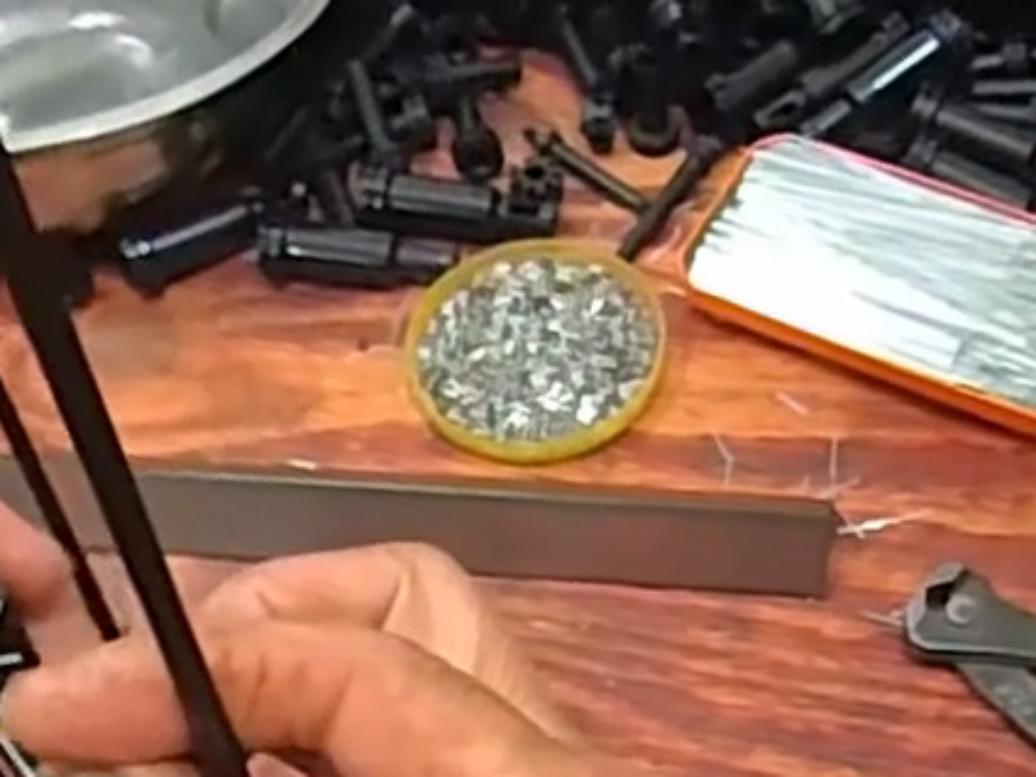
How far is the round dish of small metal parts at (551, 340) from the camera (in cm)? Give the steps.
Edges: (404, 353), (665, 353)
Real span ≈ 8.7 cm
Span in the image = 665 − 404 = 261 px
Focal length ≈ 1570 px
Depth = focal length × real span / span in the image = 1570 × 8.7 / 261 = 52.3 cm
